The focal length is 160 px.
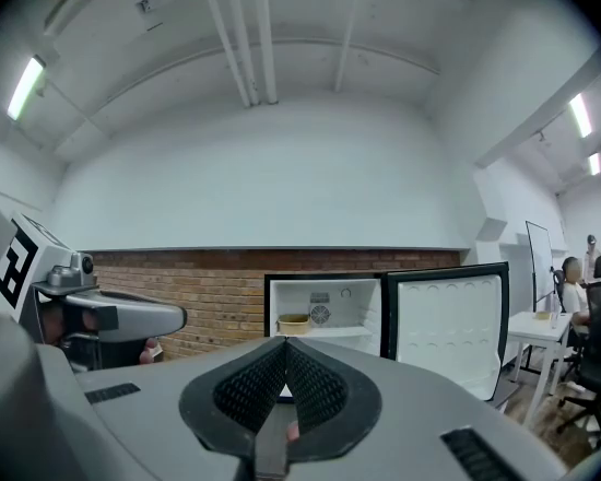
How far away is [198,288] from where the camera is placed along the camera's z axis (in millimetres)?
1023

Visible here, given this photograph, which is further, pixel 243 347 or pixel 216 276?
pixel 216 276

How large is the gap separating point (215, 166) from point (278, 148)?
1.600 feet

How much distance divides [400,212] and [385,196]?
0.522ft

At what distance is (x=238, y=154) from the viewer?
1.14 metres

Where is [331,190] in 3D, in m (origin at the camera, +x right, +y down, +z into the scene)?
(0.210, -0.335, 1.089)

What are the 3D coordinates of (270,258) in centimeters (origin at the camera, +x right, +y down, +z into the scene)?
(-20.4, 12.2, 109.9)

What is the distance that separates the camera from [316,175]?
1.11 meters

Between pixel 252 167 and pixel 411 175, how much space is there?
1.23 metres

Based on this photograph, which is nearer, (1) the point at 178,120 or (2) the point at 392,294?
(2) the point at 392,294

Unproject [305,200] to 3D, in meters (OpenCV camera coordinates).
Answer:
(0.032, -0.259, 1.062)

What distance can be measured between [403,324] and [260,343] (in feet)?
1.70

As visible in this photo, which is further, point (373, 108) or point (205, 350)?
point (373, 108)

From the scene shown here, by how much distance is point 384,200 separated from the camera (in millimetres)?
1095

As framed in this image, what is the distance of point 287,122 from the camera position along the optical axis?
1.24 metres

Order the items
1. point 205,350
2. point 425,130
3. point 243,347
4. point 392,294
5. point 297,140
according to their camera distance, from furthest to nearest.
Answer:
1. point 425,130
2. point 297,140
3. point 205,350
4. point 392,294
5. point 243,347

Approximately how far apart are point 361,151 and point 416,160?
53.8 centimetres

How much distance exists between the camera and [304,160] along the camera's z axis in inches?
45.01

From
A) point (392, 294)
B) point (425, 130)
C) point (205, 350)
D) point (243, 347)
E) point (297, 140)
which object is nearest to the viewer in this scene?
point (243, 347)

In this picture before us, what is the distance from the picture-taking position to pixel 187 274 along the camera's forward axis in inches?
40.99

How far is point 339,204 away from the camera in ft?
3.50

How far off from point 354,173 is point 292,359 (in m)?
1.25

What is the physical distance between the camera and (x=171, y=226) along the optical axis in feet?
3.23
